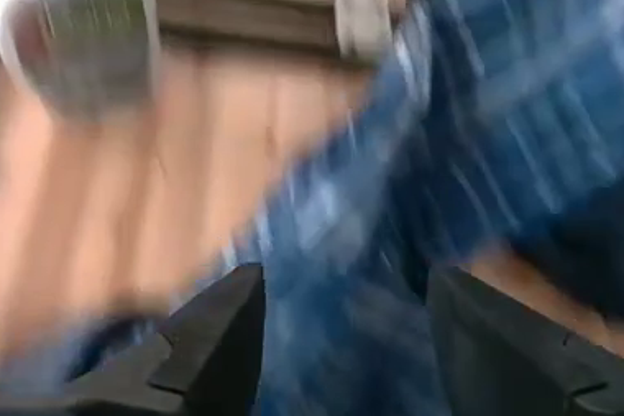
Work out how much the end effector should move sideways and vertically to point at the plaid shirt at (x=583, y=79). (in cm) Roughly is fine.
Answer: Right 13 centimeters; up 2 centimeters
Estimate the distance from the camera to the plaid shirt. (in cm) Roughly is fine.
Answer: 27 centimeters
